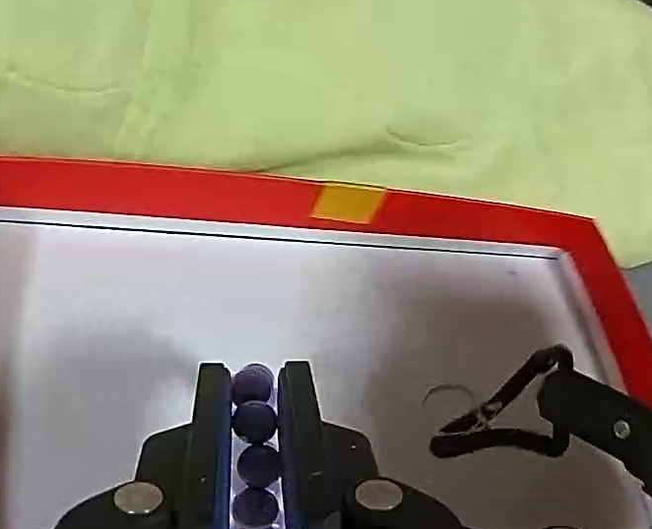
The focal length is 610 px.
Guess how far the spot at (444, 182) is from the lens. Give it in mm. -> The camera is 251 mm from the spot at (444, 182).
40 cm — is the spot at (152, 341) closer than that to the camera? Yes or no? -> Yes.
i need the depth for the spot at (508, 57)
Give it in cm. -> Its depth is about 28 cm.
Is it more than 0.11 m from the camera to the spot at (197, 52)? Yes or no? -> Yes.
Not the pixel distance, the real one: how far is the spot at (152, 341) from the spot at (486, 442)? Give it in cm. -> Somewhere around 12 cm.
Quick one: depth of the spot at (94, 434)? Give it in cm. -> The depth is 16 cm.
